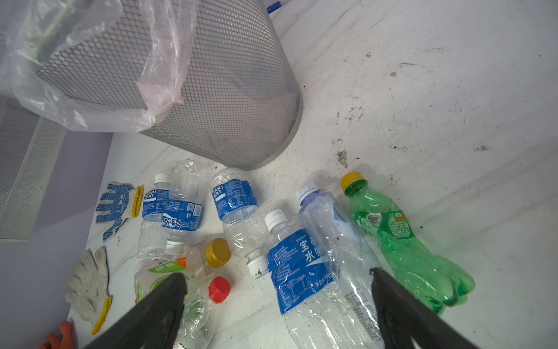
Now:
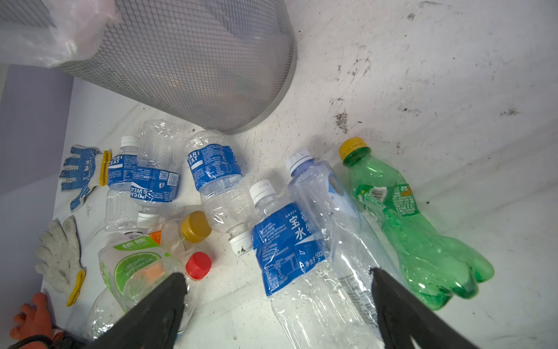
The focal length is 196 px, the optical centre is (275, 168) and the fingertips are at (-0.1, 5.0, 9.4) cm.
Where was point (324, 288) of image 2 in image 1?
[334, 310]
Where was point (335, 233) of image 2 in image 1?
[339, 255]
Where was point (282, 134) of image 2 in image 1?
[291, 170]
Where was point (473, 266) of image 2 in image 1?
[455, 279]
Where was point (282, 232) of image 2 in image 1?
[294, 254]
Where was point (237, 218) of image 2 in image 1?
[254, 244]
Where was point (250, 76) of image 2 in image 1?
[265, 125]
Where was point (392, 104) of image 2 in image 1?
[383, 143]
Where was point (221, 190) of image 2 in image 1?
[240, 219]
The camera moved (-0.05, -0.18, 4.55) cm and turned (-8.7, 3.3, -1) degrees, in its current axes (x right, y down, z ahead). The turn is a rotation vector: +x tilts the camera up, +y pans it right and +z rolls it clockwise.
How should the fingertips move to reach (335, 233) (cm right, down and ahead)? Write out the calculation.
In image 1: (339, 255)
Lens distortion: small, but non-square pixels can throw off triangulation
Depth by eye ≈ 18.8 cm
Right of the camera ≈ 5.7 cm
Down from the camera ≈ 5.8 cm
From the fingertips = (right, down, depth) - fingertips = (5.7, 5.8, 18.8) - (-0.1, 5.0, 9.4) = (5.8, 0.8, 9.4) cm
Between the fingers? no
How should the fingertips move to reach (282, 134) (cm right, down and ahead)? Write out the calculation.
In image 1: (291, 170)
Lens distortion: small
Without the rotation = (291, 170) rotated by (8.7, -3.3, 1) degrees = (280, 140)
Disparity in y = 140 - 134 = 6 px, too small to triangulate
Depth by eye ≈ 28.5 cm
Right of the camera ≈ 0.9 cm
Down from the camera ≈ -4.6 cm
From the fingertips = (right, down, depth) - fingertips = (0.9, -4.6, 28.5) - (-0.1, 5.0, 9.4) = (1.0, -9.6, 19.1) cm
Between the fingers? no
